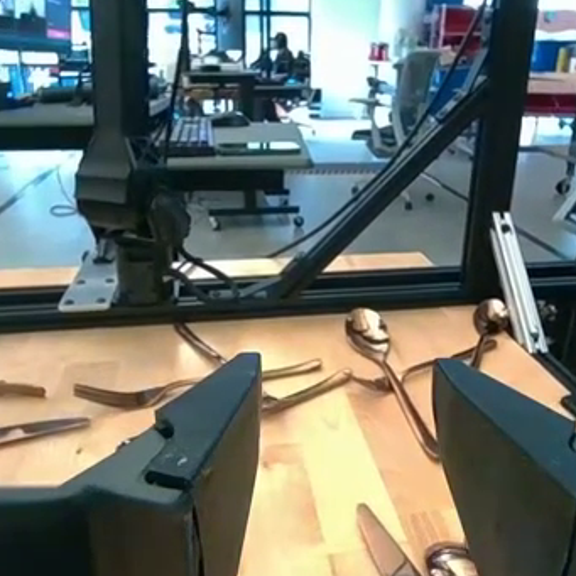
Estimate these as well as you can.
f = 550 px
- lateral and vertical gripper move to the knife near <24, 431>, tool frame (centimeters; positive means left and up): [+21.5, -17.3]
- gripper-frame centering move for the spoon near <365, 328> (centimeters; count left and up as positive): [-4.2, -15.4]
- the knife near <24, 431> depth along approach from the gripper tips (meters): 0.235
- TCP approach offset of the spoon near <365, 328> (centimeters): 37.6
